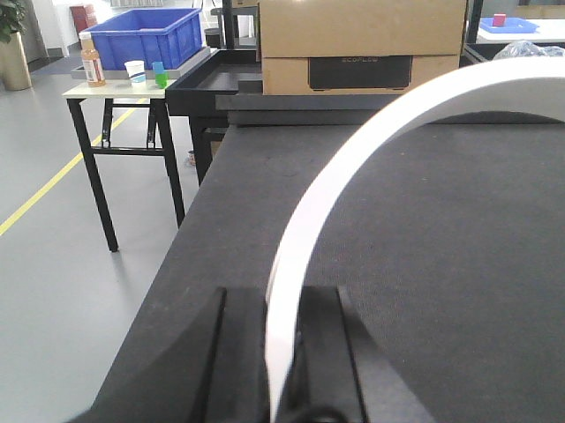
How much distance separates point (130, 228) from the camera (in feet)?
7.121

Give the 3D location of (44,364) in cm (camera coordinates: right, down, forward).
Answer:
(-75.7, 58.1, 146.1)

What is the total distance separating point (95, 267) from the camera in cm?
190.8

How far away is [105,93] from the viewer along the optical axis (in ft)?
5.358

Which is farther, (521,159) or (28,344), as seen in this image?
(28,344)

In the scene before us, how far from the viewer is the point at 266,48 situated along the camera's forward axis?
3.453 feet

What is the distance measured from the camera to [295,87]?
42.89 inches

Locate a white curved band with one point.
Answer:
(354, 159)

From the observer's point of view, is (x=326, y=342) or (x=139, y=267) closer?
(x=326, y=342)

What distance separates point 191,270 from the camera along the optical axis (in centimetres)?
63.2

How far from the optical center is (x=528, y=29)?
234.6 centimetres

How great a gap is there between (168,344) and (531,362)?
398mm

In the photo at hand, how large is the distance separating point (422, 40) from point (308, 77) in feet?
0.895

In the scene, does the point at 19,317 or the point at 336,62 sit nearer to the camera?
the point at 336,62

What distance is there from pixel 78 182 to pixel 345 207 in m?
2.303

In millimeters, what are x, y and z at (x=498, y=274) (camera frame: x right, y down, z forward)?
(301, 113, 586)

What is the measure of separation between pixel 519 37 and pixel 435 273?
6.943 feet

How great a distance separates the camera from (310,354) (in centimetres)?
8.0
